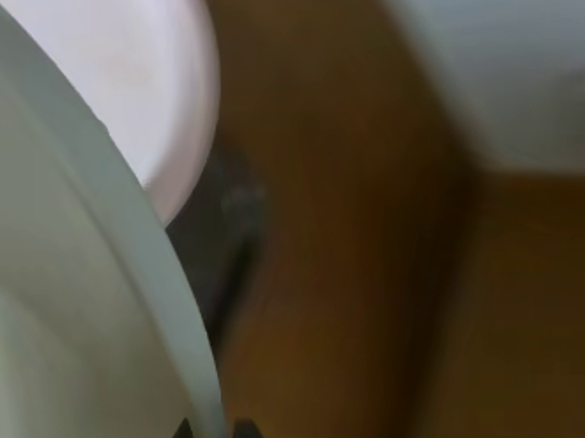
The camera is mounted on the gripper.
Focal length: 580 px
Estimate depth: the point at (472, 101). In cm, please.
~73.0 cm
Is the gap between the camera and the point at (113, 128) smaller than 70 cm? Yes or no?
Yes
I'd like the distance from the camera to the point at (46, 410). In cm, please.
~12.2 cm
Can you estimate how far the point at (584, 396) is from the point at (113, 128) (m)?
~0.617 m
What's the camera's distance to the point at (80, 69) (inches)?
~11.5 in
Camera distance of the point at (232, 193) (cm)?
~41.5 cm
